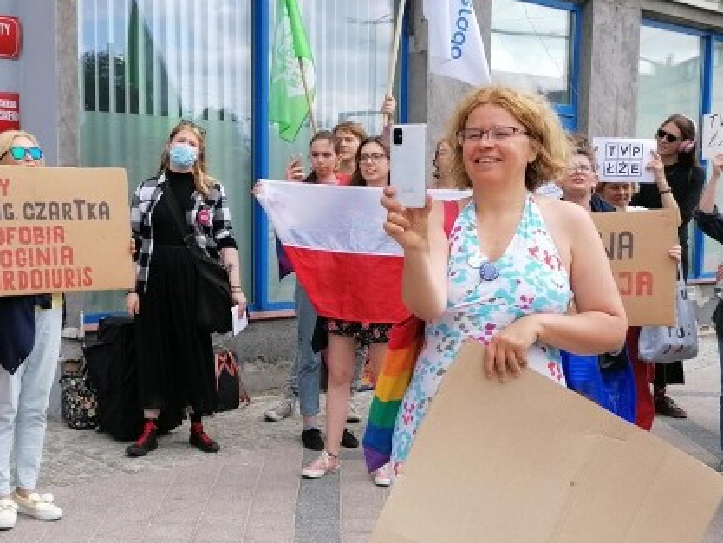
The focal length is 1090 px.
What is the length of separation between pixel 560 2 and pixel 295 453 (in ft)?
23.6

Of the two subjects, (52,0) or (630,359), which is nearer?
(630,359)

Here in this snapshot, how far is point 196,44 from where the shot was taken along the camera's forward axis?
8.77 meters

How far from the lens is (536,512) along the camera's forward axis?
258 centimetres

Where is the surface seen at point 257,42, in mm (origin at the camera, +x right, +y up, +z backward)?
(-870, 1897, -9134)

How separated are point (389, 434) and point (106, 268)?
2.76 meters

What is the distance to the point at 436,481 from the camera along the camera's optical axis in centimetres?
260

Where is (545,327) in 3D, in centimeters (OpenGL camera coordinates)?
(44, -13, -268)

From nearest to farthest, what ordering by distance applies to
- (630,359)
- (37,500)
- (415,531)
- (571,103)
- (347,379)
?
(415,531) < (630,359) < (37,500) < (347,379) < (571,103)

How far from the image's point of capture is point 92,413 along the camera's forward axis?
713cm

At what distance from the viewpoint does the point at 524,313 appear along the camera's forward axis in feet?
9.00

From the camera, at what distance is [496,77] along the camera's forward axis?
11.4m

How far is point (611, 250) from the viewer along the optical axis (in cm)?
581

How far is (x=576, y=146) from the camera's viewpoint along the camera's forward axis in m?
6.10

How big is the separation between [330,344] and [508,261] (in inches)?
140

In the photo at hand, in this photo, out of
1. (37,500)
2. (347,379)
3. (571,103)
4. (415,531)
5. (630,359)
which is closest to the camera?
(415,531)

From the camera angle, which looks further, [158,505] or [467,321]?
[158,505]

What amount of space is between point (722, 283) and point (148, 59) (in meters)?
4.52

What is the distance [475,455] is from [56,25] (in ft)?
18.3

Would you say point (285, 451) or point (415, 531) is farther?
point (285, 451)

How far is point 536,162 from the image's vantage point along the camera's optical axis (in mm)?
2936

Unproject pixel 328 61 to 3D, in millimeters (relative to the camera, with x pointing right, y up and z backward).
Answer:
(-307, 1888, -9981)

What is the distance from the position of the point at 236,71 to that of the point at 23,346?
4.62 metres
